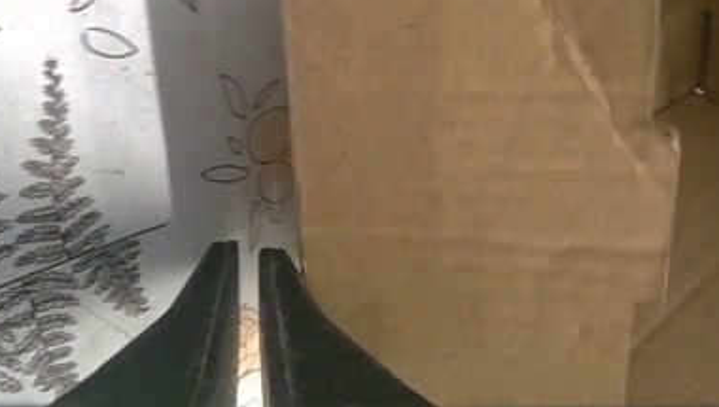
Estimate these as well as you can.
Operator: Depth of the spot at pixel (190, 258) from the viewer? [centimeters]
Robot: about 14.9 cm
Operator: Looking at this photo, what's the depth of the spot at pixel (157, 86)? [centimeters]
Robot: about 13.4 cm
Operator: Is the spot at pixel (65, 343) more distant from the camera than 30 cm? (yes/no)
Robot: no
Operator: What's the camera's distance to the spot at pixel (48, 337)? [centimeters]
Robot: about 13.1 cm
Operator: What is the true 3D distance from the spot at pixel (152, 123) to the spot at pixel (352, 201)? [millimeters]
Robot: about 40 mm
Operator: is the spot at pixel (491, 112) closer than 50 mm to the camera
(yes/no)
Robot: no
